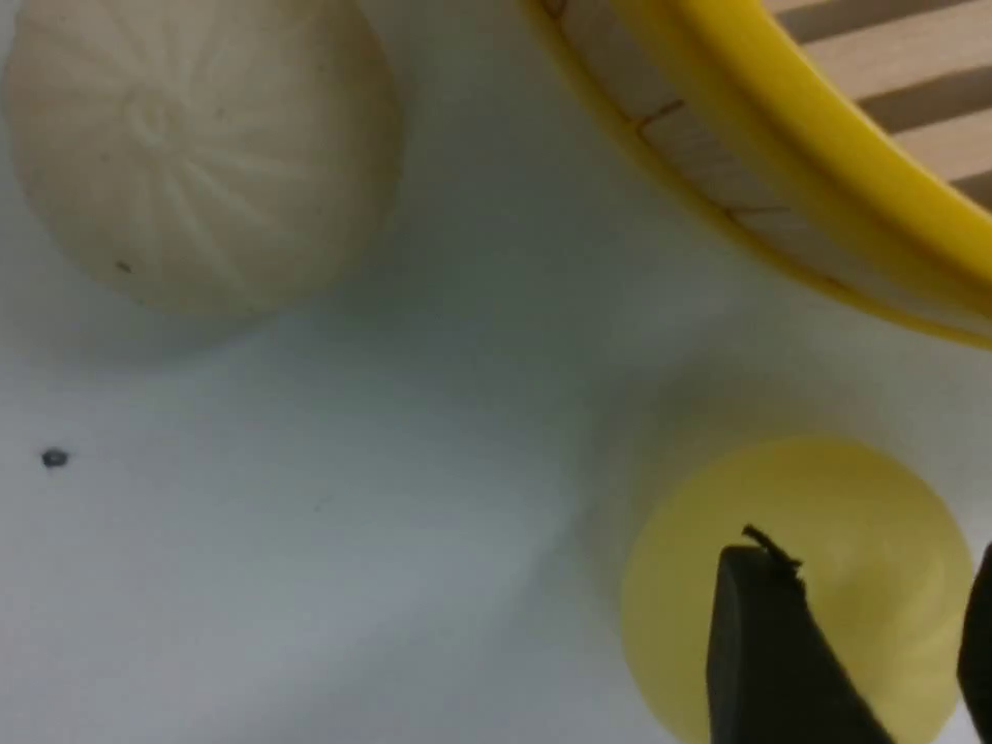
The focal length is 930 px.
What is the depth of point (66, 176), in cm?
11.6
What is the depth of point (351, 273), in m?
0.15
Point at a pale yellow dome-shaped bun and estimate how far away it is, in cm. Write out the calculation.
Position in the image: (204, 110)
Endpoints: (14, 157), (399, 157)
Size in pixels = 399 - 14 = 385 px
True size ~ 4.9 cm
Distance = focal length * true size / size in pixels = 930 * 4.9 / 385 = 11.8 cm
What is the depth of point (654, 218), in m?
0.15
